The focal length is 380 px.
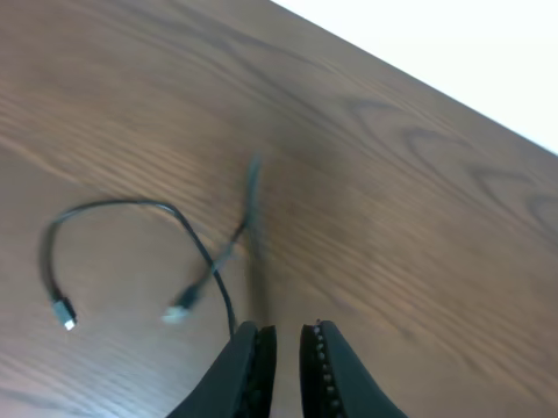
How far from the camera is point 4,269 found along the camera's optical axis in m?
0.36

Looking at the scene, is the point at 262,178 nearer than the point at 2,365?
No

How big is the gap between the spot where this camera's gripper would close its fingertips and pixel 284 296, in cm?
31.4

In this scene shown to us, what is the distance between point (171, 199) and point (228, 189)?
62 millimetres

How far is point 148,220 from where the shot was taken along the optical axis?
0.40 metres

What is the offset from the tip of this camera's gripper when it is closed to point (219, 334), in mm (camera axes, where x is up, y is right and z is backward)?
(-92, -61, -283)

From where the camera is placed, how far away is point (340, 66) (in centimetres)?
51.6

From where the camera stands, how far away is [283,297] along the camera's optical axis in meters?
0.40

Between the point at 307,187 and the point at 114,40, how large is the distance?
11.51 inches

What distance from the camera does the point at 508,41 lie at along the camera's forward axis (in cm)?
44.1

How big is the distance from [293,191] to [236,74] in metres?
0.17

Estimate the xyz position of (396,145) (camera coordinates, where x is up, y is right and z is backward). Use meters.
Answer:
(0.084, 0.156, -0.496)

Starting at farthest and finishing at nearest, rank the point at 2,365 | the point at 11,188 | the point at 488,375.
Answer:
the point at 488,375 > the point at 11,188 > the point at 2,365

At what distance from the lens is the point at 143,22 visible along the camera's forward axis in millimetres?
473

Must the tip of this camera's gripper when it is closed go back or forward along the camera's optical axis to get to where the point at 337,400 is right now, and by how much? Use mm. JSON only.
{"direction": "back", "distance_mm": 31}

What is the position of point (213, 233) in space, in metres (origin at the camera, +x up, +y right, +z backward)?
(-0.027, -0.071, -0.409)

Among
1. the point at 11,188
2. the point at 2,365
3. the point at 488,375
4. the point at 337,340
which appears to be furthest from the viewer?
the point at 488,375

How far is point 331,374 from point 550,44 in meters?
0.52

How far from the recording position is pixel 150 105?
0.44 metres

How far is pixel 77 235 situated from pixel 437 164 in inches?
17.29

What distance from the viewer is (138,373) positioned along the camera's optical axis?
1.161 ft

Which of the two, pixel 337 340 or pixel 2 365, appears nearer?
pixel 337 340

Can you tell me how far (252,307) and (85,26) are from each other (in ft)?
1.26

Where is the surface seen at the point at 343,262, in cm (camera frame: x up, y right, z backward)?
(-6.2, 7.3, -42.9)

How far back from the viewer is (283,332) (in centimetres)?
39.2

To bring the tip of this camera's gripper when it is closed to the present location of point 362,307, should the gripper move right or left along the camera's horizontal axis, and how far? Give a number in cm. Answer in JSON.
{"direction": "right", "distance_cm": 9.1}

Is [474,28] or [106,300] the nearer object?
[106,300]
